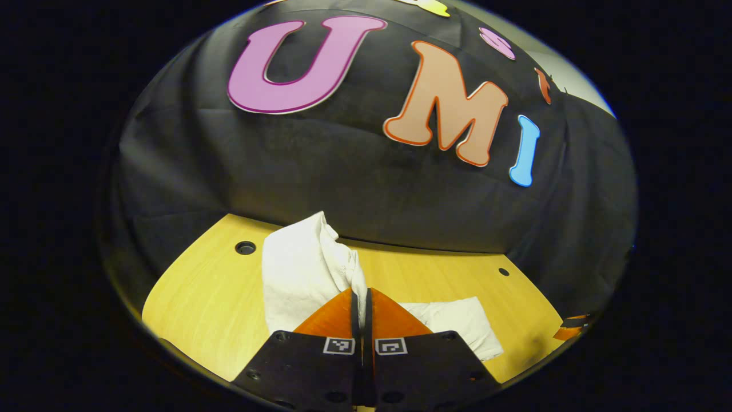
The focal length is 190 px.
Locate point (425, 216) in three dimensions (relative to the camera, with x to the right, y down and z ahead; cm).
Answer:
(17.2, 2.5, 50.5)

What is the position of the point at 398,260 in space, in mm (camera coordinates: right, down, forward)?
(97, 167, 502)

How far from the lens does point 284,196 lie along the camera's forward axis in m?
0.423

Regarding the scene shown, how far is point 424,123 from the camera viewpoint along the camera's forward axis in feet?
1.132

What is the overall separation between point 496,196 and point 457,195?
17.1 centimetres

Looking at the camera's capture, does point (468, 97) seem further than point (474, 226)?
No

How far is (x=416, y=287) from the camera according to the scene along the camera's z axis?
0.406 m

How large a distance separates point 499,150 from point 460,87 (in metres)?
0.256

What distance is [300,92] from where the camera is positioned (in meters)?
0.269

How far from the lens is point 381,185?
0.431 metres

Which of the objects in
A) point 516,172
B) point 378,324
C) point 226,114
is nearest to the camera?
point 378,324

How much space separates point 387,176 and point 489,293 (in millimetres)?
492

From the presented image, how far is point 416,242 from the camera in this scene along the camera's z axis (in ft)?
1.847

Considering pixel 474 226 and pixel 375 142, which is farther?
pixel 474 226

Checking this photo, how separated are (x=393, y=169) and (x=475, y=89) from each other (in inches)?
13.03

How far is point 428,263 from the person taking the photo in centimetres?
51.3

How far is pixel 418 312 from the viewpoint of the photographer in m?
0.316

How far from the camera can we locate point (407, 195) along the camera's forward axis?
0.460 m

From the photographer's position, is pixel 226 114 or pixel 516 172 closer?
pixel 226 114

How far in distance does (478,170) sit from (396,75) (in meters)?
0.365

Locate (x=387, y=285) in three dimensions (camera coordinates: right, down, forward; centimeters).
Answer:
(5.2, 20.5, 39.8)

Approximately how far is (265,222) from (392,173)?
16.37 inches

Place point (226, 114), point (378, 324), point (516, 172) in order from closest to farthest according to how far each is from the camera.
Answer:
point (378, 324) → point (226, 114) → point (516, 172)
